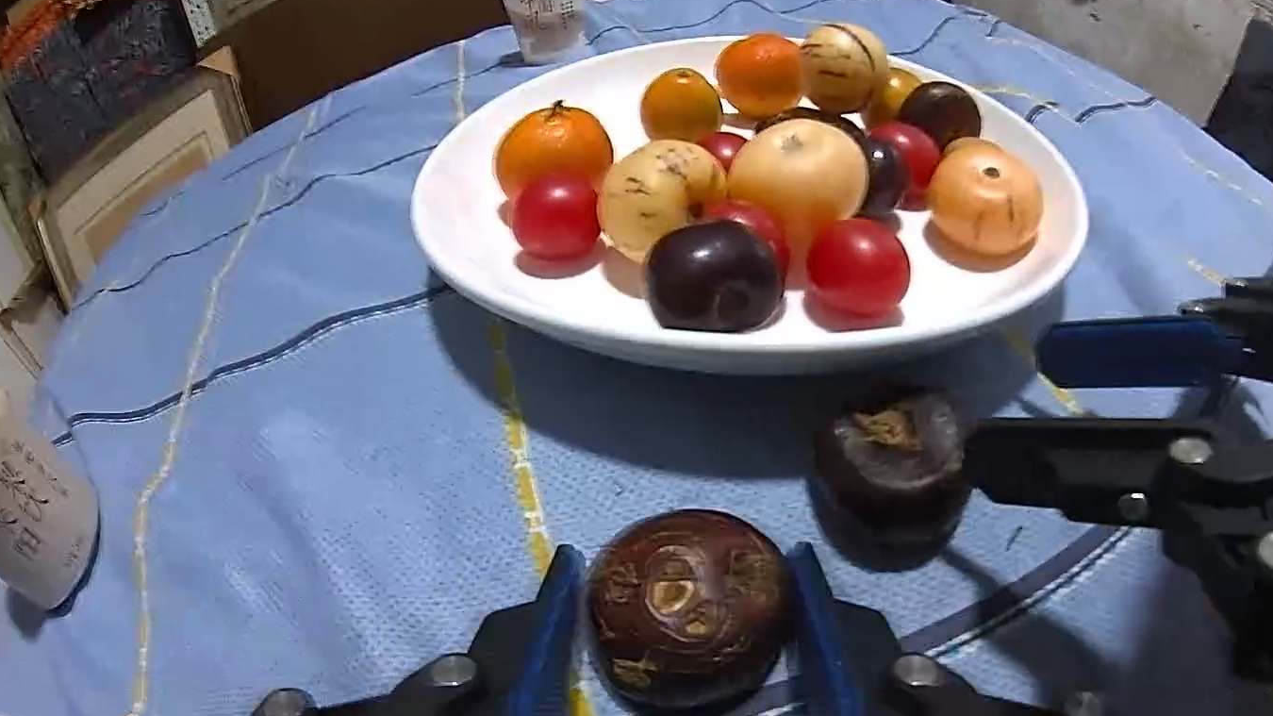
<question>Hey, quick question: would the dark brown fruit at 687,595 be too wide for the gripper if the fingers open to 20 mm? Reply YES or NO.</question>
<answer>YES</answer>
<question>For the dark brown fruit at 687,595 to reach the white plate at 462,233, which vertical direction in the image does it need to move?</question>
<answer>up</answer>
<question>Toward the dark brown fruit at 687,595: does the white plate at 462,233 go closer to the camera or farther from the camera?</question>
<answer>closer</answer>
<question>left or right: which way does the dark brown fruit at 687,595 go to reach the white plate at 462,233?</question>
<answer>left</answer>
